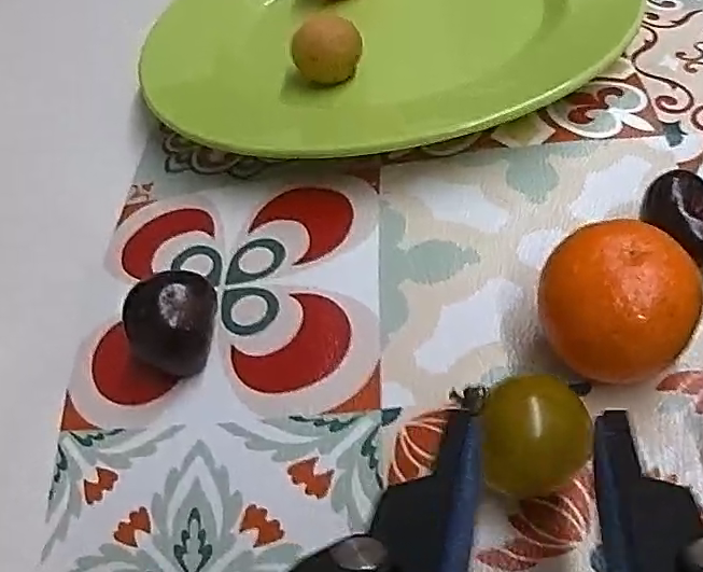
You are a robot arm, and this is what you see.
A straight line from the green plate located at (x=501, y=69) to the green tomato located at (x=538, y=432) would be 6 inches long.
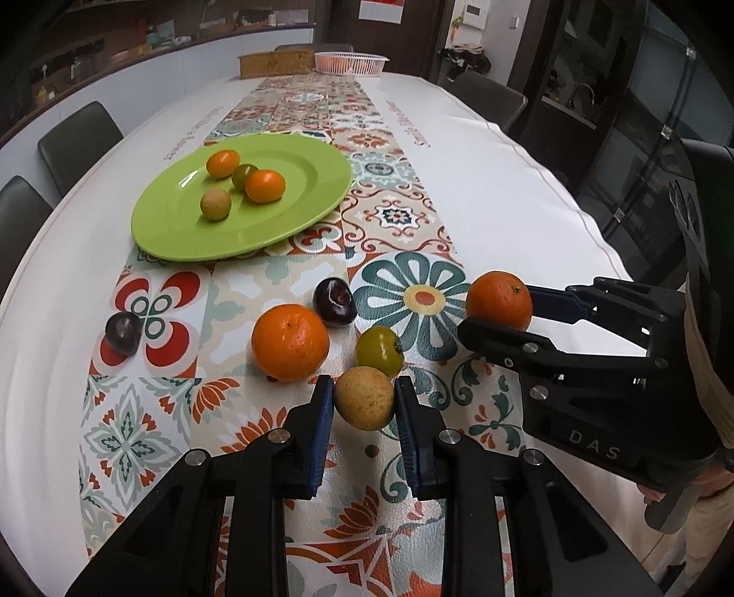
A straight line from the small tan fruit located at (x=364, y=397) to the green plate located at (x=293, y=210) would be 6 inches long.
